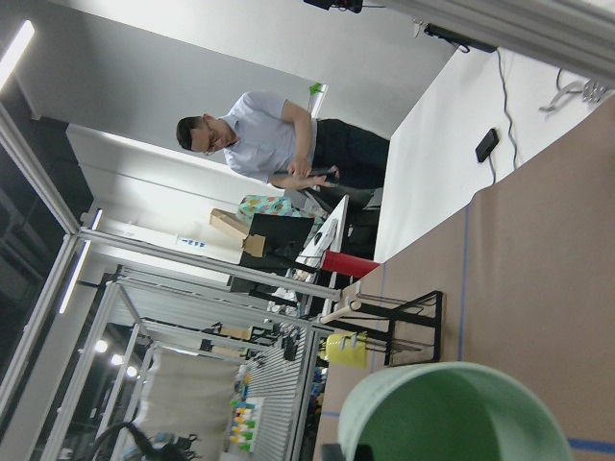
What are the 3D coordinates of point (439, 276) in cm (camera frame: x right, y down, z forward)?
(26.8, 9.6, 90.0)

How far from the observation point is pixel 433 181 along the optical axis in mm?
1307

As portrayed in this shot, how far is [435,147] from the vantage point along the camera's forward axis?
1359 millimetres

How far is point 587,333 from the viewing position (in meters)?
0.511

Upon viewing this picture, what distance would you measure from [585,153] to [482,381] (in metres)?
0.508

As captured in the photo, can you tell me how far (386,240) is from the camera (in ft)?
5.146

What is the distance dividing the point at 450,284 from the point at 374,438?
0.655 metres

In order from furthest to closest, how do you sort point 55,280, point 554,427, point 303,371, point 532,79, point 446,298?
point 303,371 > point 55,280 > point 532,79 > point 446,298 > point 554,427

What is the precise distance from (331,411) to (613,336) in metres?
1.001

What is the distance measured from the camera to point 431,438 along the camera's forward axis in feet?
0.760

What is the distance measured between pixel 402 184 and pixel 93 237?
1.051 metres

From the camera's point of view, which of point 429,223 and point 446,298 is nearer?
point 446,298

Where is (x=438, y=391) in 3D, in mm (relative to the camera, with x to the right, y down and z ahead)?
(67, 84, 228)

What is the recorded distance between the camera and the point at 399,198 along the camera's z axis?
155.6 centimetres

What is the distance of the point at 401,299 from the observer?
1.062 m

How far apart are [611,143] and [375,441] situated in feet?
1.664

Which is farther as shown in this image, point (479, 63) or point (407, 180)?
point (407, 180)

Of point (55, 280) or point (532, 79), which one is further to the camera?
point (55, 280)

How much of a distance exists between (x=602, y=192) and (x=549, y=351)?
0.685 ft

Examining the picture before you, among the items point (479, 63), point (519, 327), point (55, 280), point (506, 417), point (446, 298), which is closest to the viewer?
point (506, 417)

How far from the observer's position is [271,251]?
2.437m

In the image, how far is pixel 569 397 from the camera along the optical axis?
512 mm

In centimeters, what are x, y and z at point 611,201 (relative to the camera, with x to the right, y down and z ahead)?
(36.0, -3.3, 52.4)
